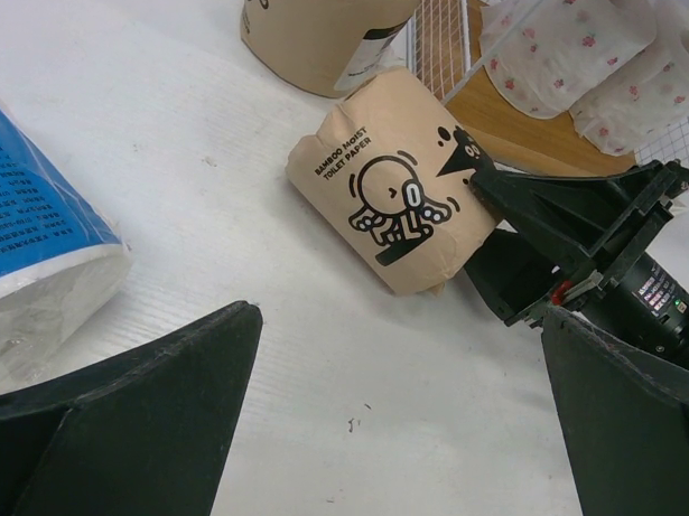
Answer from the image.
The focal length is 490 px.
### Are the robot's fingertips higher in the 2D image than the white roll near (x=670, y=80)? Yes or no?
No.

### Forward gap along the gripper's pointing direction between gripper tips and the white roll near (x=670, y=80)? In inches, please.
Approx. 12.8 in.

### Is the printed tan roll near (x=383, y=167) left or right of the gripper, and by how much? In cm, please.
1.4 cm to the left.

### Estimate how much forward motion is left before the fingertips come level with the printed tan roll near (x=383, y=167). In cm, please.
Approx. 12.9 cm.

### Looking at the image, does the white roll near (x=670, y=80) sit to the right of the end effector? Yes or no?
Yes.

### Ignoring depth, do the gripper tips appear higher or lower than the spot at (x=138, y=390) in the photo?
Higher.

